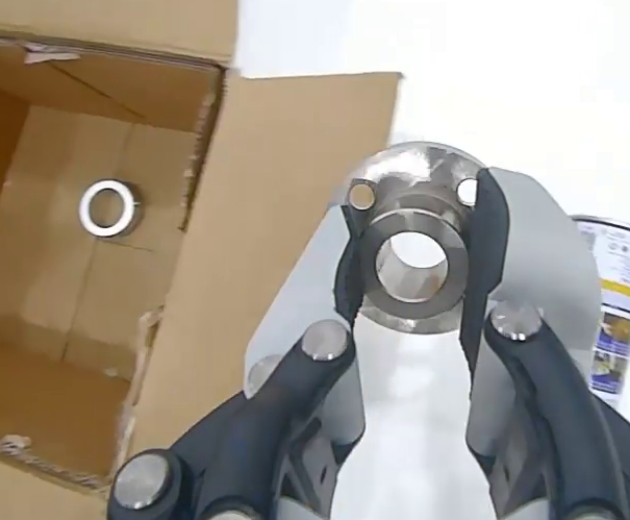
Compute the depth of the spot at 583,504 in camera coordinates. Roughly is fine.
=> About 6 cm
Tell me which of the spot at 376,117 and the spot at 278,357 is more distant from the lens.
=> The spot at 376,117
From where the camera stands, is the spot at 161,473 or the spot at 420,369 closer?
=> The spot at 161,473
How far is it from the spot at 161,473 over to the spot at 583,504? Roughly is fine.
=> About 6 cm
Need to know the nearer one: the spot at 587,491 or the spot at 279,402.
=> The spot at 587,491
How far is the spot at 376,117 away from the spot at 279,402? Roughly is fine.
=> About 19 cm
